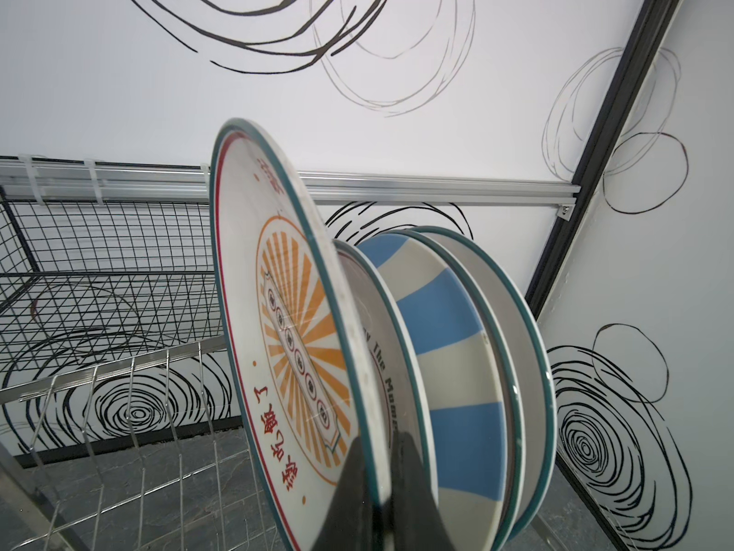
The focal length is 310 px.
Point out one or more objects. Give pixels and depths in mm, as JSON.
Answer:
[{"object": "orange sunburst plate", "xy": [292, 334], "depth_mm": 159}, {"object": "blue-cream striped plate", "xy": [446, 311], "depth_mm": 157}]

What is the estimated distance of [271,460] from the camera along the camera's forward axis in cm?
19.2

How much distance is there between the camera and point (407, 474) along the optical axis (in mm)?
73

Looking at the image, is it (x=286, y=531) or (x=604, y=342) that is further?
(x=604, y=342)

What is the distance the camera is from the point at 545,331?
2.116 feet

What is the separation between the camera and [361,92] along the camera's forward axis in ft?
1.28

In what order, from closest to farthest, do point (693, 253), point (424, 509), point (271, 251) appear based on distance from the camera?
point (424, 509) < point (271, 251) < point (693, 253)

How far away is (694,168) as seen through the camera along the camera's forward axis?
0.39 metres

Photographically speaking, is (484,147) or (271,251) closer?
(271,251)

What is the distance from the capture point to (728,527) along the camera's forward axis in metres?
0.38

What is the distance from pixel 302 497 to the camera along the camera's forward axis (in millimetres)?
166

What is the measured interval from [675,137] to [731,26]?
11.8 cm

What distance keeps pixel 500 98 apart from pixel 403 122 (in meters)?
0.15

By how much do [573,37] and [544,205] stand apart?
0.23 m

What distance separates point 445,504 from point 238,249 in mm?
163

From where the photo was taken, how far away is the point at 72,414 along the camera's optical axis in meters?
0.52

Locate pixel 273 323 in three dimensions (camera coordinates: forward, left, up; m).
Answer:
(0.175, 0.052, -0.025)

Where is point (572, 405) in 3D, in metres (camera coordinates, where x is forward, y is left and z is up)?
(0.588, -0.404, -0.239)
